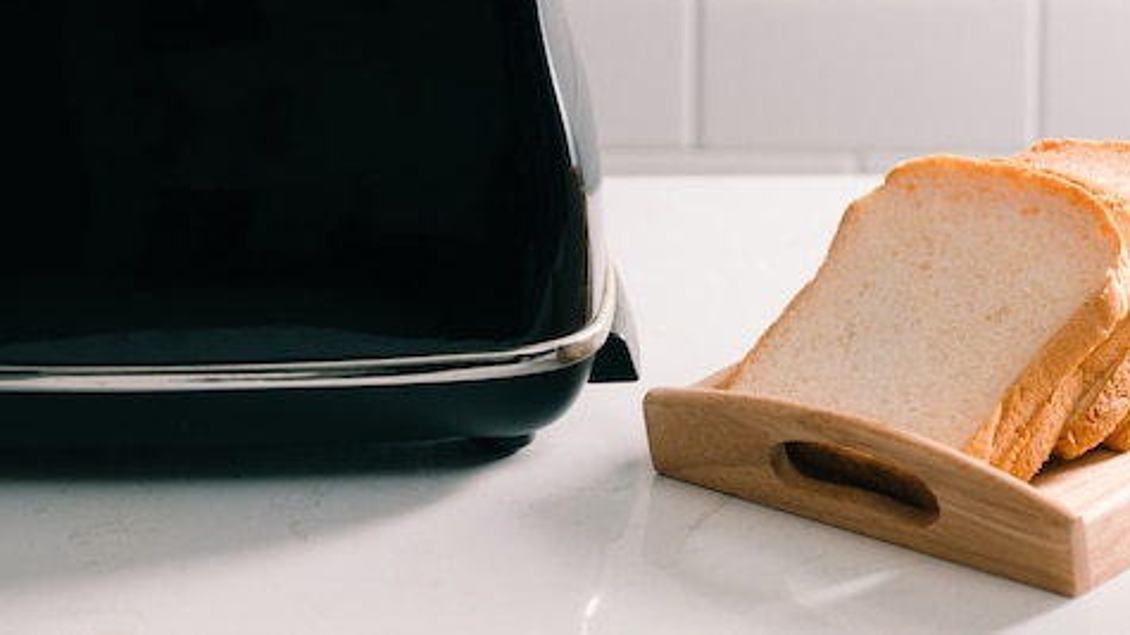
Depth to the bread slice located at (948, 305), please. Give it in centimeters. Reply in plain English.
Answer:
Somewhere near 96.9 centimetres.
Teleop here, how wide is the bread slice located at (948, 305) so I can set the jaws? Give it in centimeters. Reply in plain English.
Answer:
Approximately 11.0 centimetres.
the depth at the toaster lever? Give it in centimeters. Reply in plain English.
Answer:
I'd estimate 99.4 centimetres.
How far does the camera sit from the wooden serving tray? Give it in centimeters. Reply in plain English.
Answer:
Around 92.1 centimetres.
